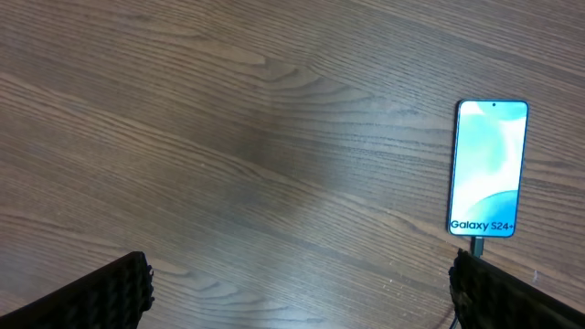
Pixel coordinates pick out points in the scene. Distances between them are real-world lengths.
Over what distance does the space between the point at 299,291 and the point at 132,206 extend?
0.24m

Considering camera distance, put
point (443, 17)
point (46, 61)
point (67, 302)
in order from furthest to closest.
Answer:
point (46, 61) → point (443, 17) → point (67, 302)

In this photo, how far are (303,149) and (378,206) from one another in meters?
0.11

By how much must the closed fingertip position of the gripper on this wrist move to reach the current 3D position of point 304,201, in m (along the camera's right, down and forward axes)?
(0.015, 0.010, 0.266)

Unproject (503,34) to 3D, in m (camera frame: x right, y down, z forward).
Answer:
(0.233, -0.146, 0.326)

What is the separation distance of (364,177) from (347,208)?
0.04 metres

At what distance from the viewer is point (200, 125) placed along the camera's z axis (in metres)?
0.36

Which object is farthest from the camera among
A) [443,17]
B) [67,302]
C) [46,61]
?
[46,61]

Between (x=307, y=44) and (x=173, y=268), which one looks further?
(x=173, y=268)

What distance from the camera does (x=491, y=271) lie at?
78mm

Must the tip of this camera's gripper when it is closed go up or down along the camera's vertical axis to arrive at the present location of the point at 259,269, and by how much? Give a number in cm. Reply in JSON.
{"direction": "down", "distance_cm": 9.8}

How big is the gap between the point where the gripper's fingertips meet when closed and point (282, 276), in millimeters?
299

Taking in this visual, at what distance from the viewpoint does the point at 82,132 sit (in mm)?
370

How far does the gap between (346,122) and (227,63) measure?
6.15 inches

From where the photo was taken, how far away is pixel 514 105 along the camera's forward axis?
0.33m

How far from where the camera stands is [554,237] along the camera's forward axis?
1.141 feet

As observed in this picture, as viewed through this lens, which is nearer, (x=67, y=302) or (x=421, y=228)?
(x=67, y=302)

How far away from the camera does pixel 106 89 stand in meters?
0.36

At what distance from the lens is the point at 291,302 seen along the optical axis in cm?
37.8

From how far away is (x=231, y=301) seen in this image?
38.3 centimetres

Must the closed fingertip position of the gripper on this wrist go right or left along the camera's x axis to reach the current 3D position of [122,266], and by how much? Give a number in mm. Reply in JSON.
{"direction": "left", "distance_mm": 47}

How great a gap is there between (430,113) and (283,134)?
172 mm

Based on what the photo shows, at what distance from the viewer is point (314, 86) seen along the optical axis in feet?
1.13

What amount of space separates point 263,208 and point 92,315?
29.6cm

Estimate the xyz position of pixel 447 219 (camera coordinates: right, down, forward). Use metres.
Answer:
(0.185, 0.065, 0.353)

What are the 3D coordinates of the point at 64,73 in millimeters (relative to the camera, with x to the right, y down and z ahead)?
(-282, -113, 362)

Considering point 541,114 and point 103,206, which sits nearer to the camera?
point 541,114
